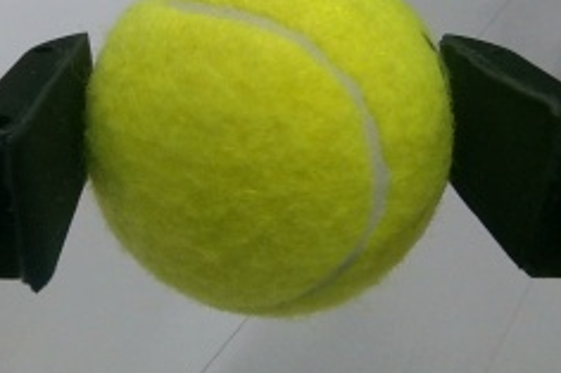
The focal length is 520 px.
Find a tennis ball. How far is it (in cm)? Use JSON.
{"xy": [269, 105], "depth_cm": 7.8}
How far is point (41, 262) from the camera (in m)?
0.083
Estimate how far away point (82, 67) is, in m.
0.102
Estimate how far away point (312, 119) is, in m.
0.078
